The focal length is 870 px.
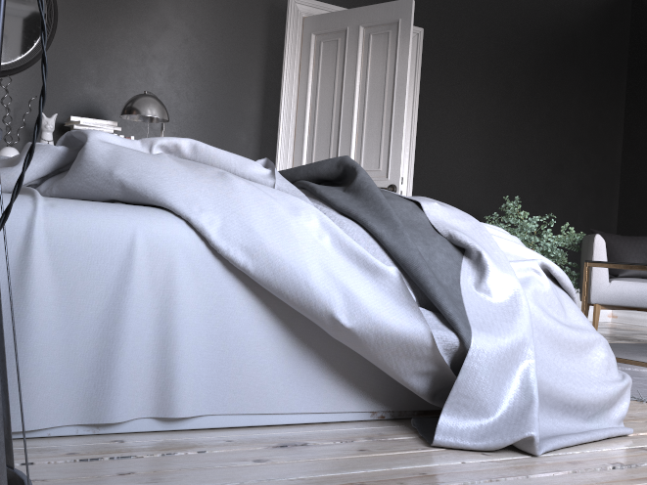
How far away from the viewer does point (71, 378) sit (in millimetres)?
2094

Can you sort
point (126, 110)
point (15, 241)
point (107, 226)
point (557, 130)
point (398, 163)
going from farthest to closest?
point (557, 130), point (398, 163), point (126, 110), point (107, 226), point (15, 241)

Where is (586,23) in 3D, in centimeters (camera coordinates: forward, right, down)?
(885, 266, -221)

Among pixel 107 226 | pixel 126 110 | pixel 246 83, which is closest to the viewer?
pixel 107 226

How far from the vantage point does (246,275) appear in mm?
2352

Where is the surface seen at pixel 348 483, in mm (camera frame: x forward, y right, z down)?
(1885, 55, 522)

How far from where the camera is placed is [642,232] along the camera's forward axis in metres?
8.94

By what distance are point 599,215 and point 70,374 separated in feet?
25.5

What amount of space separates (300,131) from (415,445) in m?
4.81

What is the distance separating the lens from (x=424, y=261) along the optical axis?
96.7 inches

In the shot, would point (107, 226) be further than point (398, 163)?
No

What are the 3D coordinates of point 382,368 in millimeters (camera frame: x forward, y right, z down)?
(2421, 163, 349)

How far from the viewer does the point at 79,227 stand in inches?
82.5

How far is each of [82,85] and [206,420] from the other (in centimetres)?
422

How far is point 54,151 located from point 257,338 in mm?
798

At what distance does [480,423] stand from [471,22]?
6223 millimetres

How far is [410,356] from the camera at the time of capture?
2.37m

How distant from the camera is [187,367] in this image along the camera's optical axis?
7.36 feet

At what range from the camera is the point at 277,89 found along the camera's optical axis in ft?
22.5

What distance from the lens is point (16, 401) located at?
6.57ft

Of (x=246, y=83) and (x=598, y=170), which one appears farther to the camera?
(x=598, y=170)

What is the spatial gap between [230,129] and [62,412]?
15.5 feet

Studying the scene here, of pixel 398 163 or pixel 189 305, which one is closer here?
pixel 189 305
